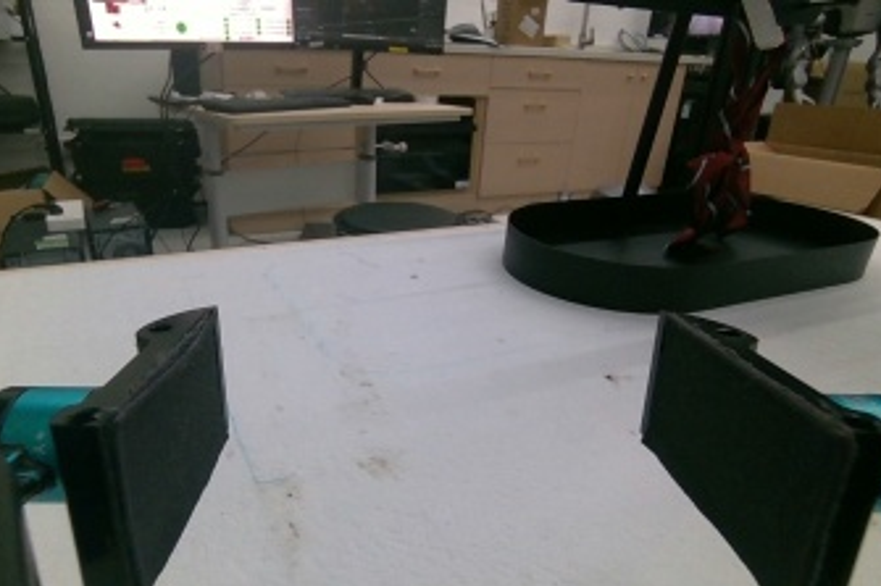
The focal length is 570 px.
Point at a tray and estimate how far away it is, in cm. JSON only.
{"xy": [721, 279], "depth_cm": 33.3}
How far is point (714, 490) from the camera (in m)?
0.08
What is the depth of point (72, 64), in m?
2.70
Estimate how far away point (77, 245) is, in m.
1.37
